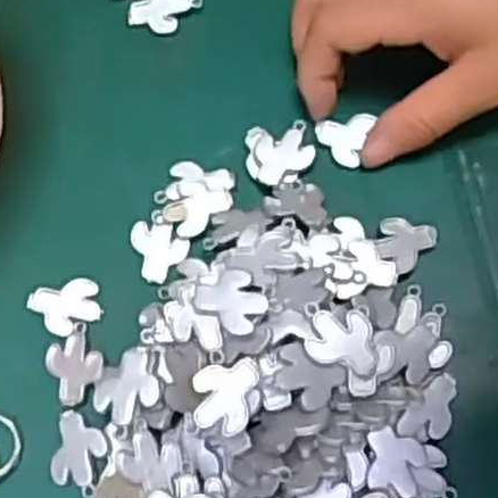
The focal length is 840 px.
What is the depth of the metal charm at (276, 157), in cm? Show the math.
Edge pixels: (247, 155), (316, 154)
Physical span ≈ 2.6 cm
Span in the image = √((316 − 247)² + (155 − 154)²) = 69 px
Distance from the camera = focal length × physical span ÷ span in the image = 840 × 2.6 ÷ 69 = 31.7 cm
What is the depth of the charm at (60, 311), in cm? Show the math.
Edge pixels: (26, 308), (99, 289)
Physical span ≈ 2.7 cm
Span in the image = √((99 − 26)² + (308 − 289)²) = 75 px
Distance from the camera = focal length × physical span ÷ span in the image = 840 × 2.7 ÷ 75 = 30.2 cm
